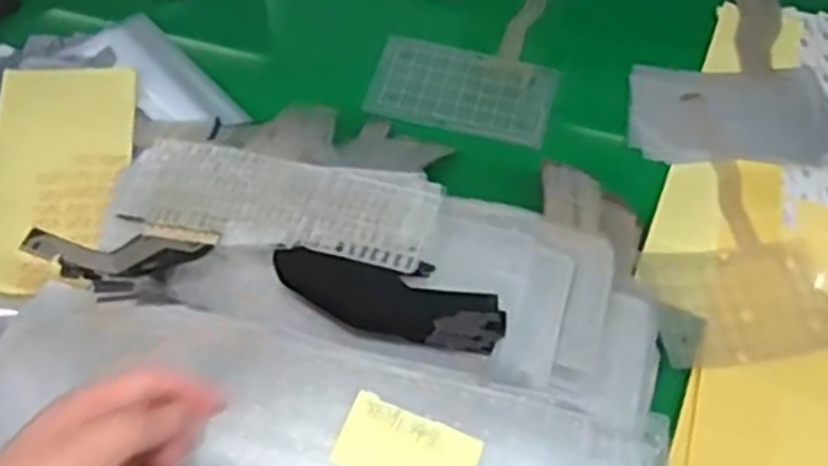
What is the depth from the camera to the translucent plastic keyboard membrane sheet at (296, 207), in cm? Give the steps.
Edge pixels: (116, 182), (432, 229)
Real size across the line of sight ≈ 24.3 cm
Size in the image = √((432 - 116)² + (229 - 182)²) = 319 px
Focal length ≈ 870 px
Distance from the camera = focal length × real size / size in the image = 870 × 24.3 / 319 = 66.3 cm
